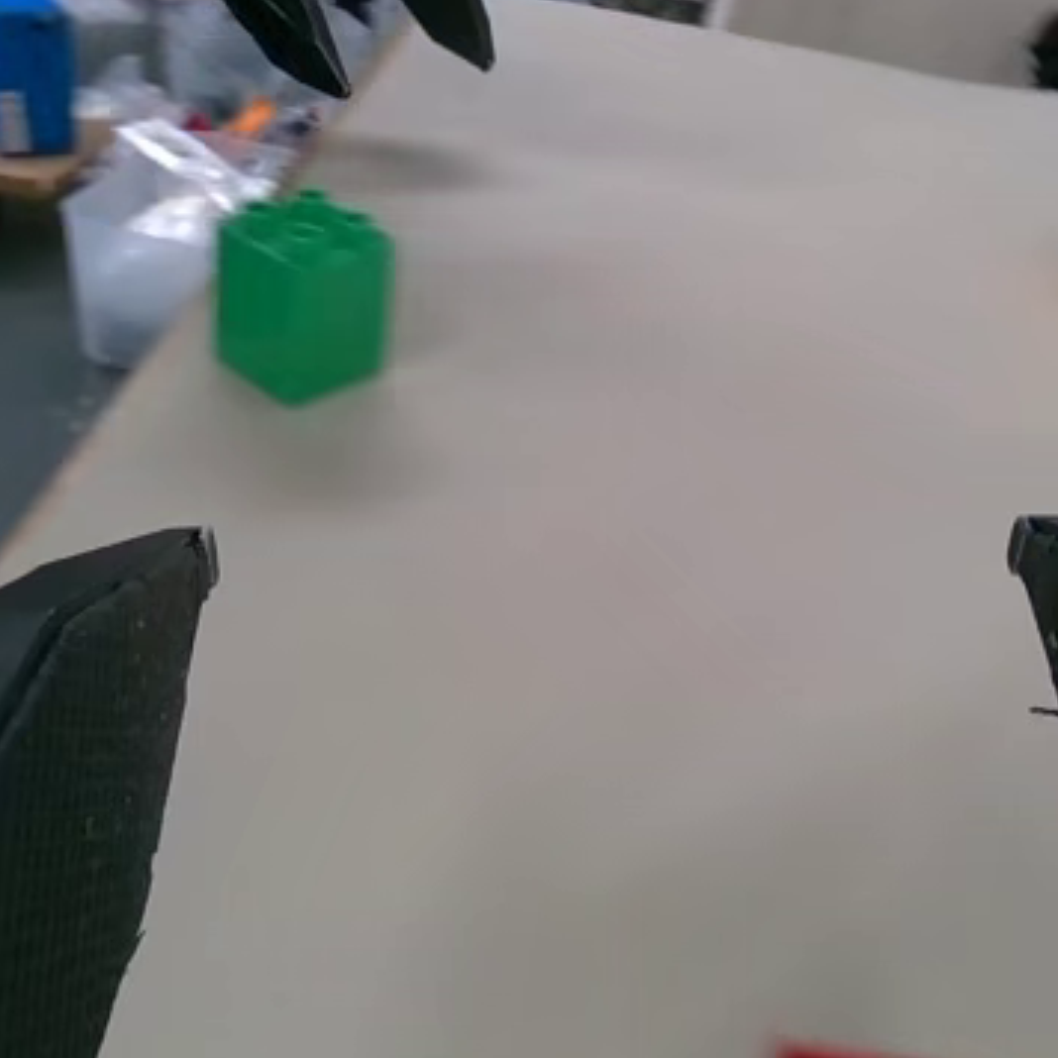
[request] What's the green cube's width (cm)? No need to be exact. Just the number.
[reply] 4
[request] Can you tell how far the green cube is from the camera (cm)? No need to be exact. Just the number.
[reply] 27
